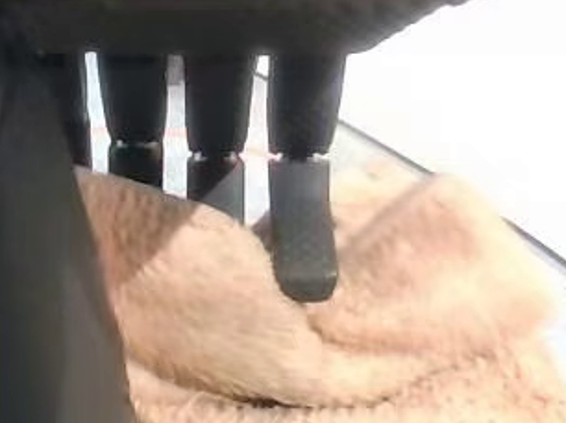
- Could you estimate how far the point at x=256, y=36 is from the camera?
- 3.0 inches.
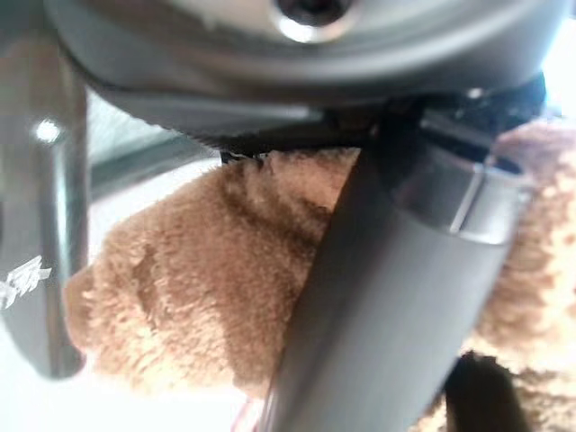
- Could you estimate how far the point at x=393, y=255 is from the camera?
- 2.4 inches.
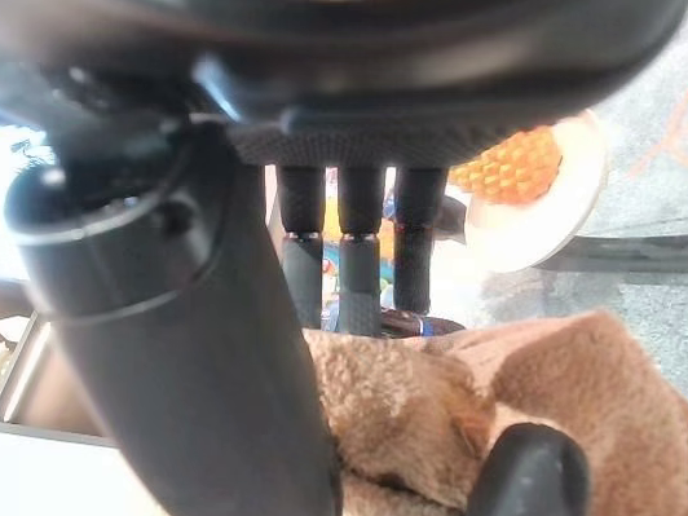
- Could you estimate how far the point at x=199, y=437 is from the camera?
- 2.8 inches.
